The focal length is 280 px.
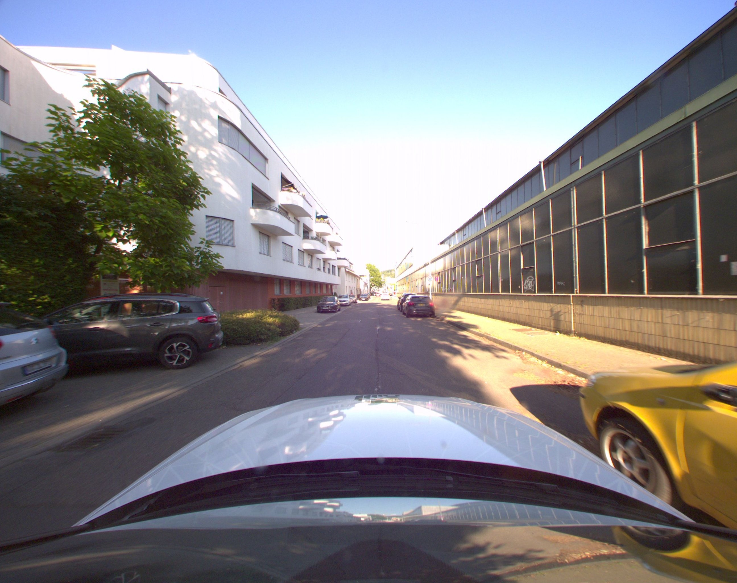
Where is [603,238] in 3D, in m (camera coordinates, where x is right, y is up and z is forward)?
(5.77, 1.28, 6.92)

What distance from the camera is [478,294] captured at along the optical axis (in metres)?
15.4

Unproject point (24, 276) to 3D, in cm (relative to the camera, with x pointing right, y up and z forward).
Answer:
(-1005, 38, 795)

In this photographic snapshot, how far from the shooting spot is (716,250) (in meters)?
4.65

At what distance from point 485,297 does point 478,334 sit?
4967 mm

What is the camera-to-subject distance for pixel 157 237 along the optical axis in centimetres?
1120

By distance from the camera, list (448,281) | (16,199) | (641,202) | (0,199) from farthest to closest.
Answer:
(448,281) > (16,199) > (0,199) > (641,202)

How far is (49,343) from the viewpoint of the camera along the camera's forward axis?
415 cm

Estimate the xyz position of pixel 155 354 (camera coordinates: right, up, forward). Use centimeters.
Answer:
(-477, -139, 604)

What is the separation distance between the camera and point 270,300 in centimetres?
2443

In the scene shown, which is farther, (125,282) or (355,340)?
(125,282)

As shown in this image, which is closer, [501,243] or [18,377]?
[18,377]

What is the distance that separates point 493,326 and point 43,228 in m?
15.2

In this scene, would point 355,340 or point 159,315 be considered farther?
point 355,340

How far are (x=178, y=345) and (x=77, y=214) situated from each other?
6878 mm

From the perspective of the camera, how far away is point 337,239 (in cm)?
4146

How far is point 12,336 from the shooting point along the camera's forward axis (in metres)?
3.64

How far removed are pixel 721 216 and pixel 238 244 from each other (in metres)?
18.6

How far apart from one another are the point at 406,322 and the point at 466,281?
20.6 ft

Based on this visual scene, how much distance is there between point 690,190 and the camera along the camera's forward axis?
5.00 metres

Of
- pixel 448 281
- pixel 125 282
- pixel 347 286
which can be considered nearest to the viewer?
pixel 125 282

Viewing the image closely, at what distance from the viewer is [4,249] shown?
7464mm

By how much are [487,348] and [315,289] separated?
33728 millimetres
